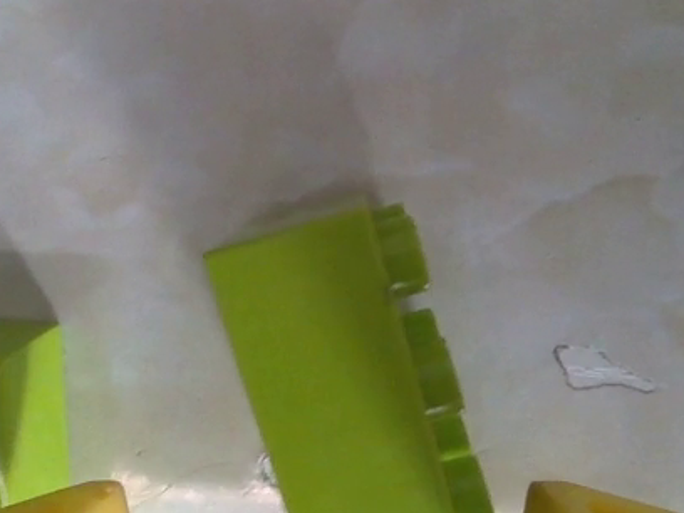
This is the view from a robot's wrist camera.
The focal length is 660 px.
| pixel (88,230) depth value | 10.4 cm |
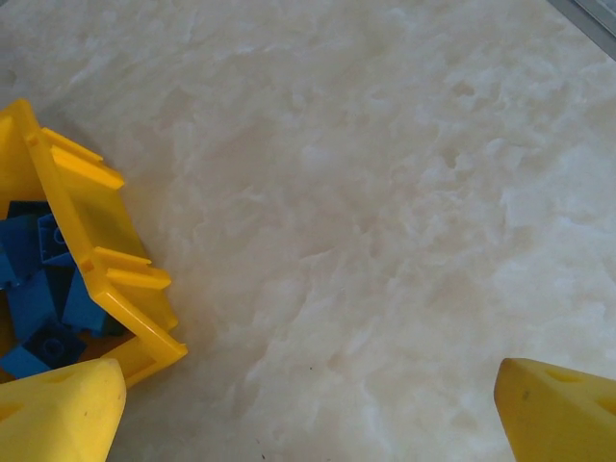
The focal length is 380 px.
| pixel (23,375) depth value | 21.8 cm |
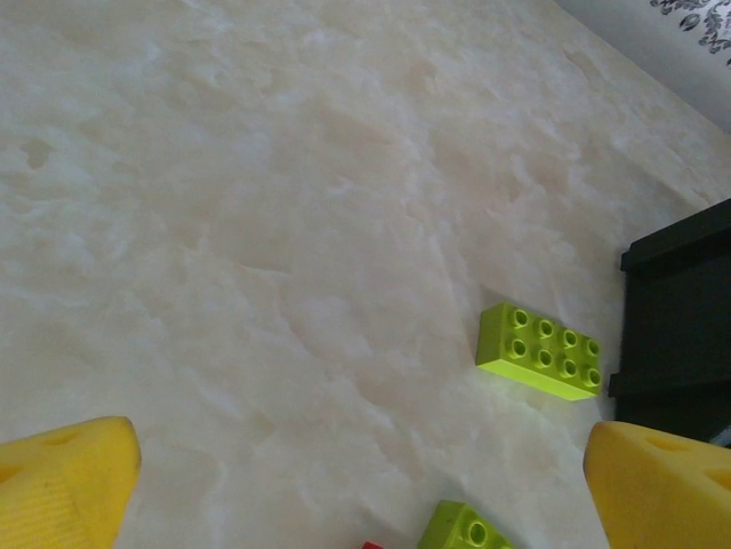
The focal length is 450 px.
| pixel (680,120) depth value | 41.4 cm |
